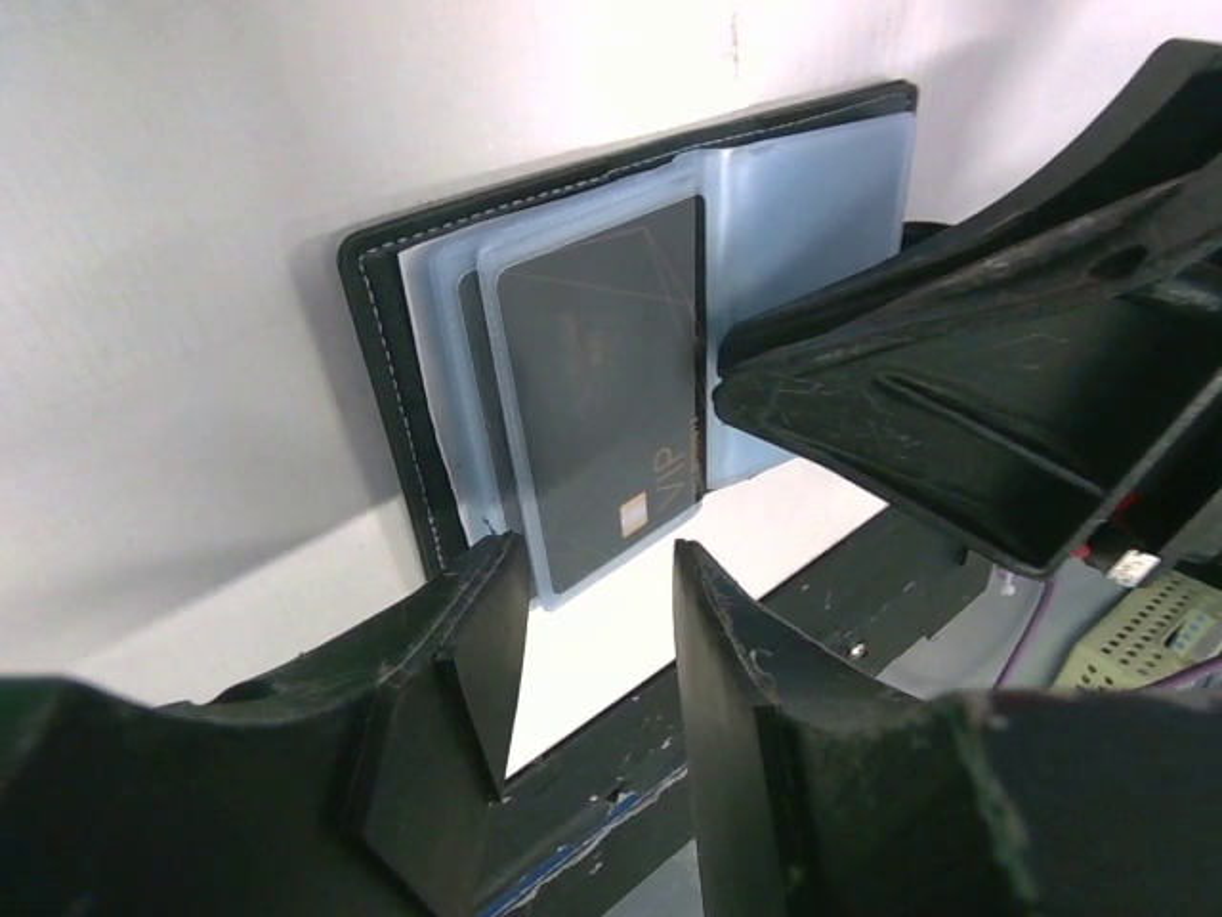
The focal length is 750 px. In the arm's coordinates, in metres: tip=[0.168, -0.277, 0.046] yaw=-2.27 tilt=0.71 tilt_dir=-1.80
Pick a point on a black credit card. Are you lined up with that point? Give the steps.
Black credit card: pixel (600, 314)
Going straight down, the gripper lands at: (531, 488)
Offset right in the image ≈ 0.019 m
Offset up in the image ≈ 0.036 m
Image right, in the arm's axes = (cos(yaw), sin(yaw)) = (cos(-2.27), sin(-2.27)) = (-0.644, -0.765)
Image up, in the arm's axes = (-sin(yaw), cos(yaw)) = (0.765, -0.644)
Move = offset right · image right + offset up · image up = 0.019 · (-0.644, -0.765) + 0.036 · (0.765, -0.644) = (0.015, -0.038) m
New position = tip + move = (0.168, -0.277) + (0.015, -0.038) = (0.183, -0.315) m
Length of the move = √(0.015² + (-0.038)²) = 0.041 m
Lined up (within 0.02 m)? 0.041 ≥ 0.02, so no
